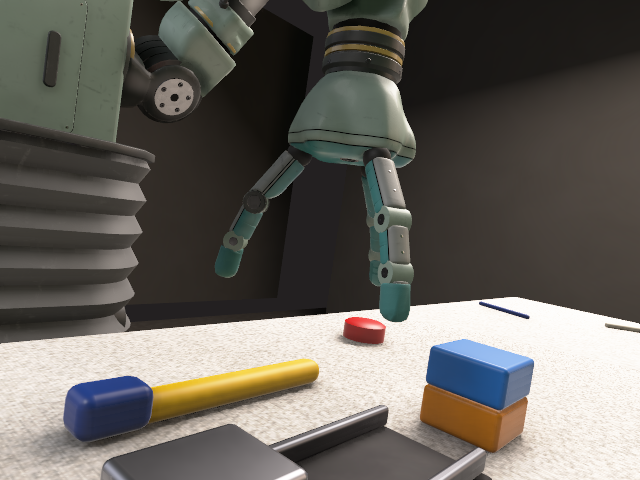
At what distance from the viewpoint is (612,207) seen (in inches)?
104.04

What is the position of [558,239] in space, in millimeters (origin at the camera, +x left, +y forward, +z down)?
(-1431, 2818, -3)

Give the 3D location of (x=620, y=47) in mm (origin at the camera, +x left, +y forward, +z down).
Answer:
(-1704, 2663, -1092)

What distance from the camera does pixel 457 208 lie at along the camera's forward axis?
325.6cm

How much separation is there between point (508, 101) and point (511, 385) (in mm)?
3120

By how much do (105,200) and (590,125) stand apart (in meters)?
2.953

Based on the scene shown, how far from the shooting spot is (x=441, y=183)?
334.7cm

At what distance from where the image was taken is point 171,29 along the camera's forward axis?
0.657 meters

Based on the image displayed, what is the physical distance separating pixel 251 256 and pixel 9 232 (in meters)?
4.327

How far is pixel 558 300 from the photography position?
2798 mm

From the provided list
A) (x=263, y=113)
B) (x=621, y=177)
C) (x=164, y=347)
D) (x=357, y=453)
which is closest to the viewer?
(x=357, y=453)

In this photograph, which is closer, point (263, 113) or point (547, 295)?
point (547, 295)

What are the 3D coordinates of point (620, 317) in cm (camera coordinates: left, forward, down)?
(-165.5, 258.6, 42.7)

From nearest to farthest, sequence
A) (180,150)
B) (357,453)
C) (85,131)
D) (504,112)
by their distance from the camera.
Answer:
(357,453) → (85,131) → (504,112) → (180,150)

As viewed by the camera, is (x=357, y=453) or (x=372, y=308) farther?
(x=372, y=308)

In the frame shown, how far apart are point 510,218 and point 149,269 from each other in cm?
282.7

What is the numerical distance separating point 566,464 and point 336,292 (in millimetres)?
3612

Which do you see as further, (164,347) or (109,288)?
(109,288)

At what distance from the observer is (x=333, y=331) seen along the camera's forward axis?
0.608m

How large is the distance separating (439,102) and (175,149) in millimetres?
2165

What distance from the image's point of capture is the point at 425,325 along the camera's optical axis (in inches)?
28.91

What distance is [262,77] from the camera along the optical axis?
4.523 meters

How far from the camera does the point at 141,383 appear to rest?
0.935ft
